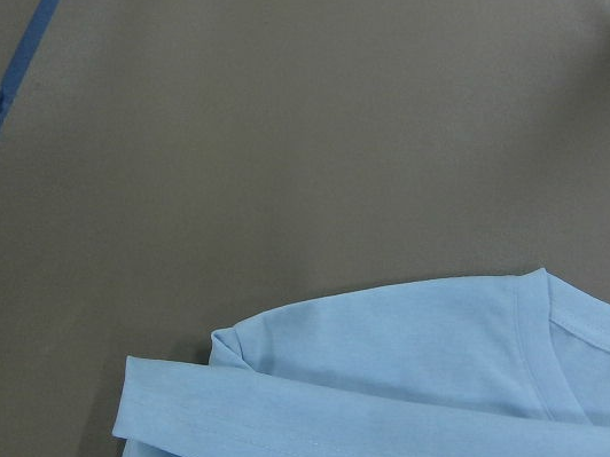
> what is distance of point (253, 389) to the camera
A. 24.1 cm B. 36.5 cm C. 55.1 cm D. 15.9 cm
A. 24.1 cm
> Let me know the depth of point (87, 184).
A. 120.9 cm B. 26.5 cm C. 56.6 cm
B. 26.5 cm
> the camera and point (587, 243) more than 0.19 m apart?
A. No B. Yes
B. Yes
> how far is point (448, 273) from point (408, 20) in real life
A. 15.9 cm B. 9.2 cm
A. 15.9 cm
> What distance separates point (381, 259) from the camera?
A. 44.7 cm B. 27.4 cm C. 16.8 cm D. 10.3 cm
B. 27.4 cm
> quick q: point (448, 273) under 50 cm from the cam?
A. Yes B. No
A. Yes
